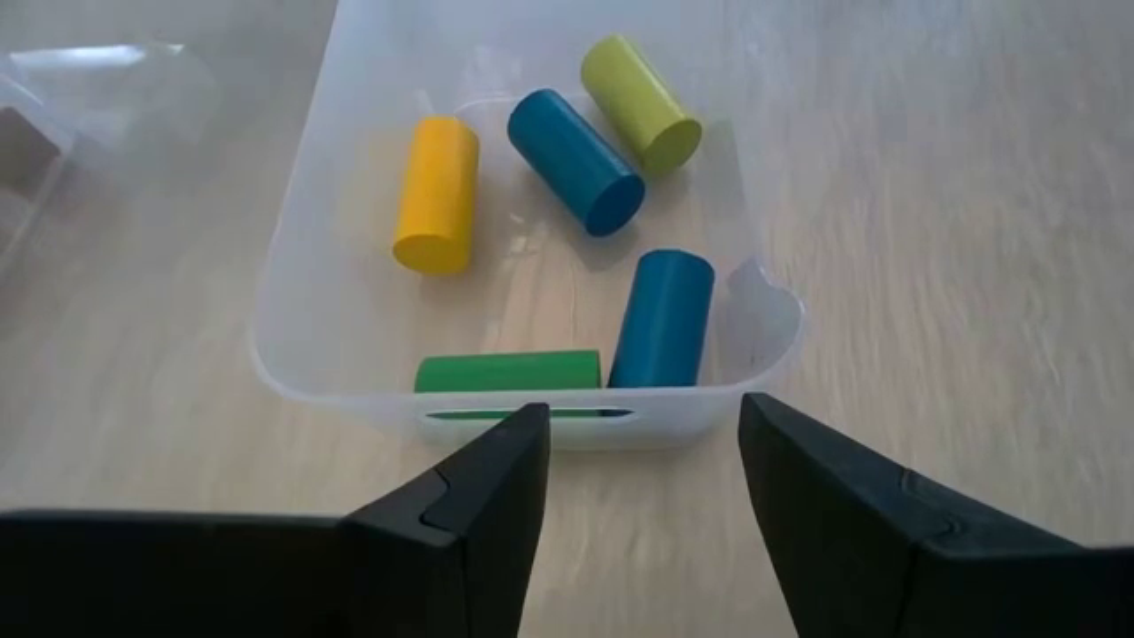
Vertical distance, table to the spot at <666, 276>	1.3 inches.
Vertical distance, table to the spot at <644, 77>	1.3 inches.
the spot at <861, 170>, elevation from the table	0.0 inches.
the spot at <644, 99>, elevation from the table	1.3 inches.
